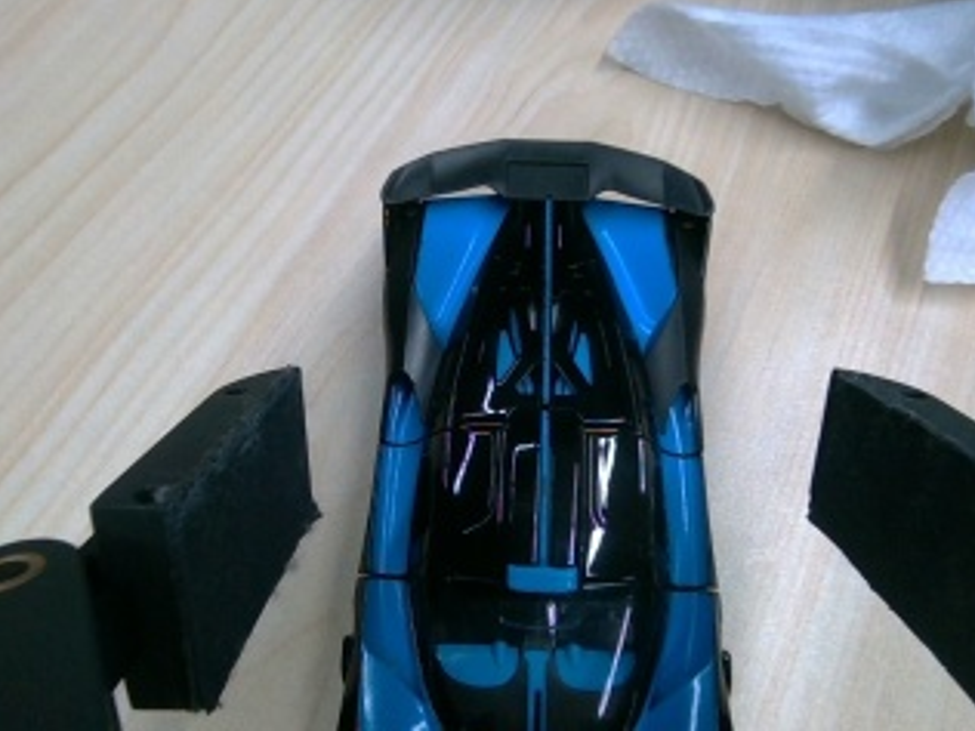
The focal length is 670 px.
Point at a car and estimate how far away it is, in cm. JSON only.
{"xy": [538, 602], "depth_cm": 11.4}
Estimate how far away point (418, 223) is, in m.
0.14
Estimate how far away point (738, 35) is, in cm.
17.5
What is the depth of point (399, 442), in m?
0.13
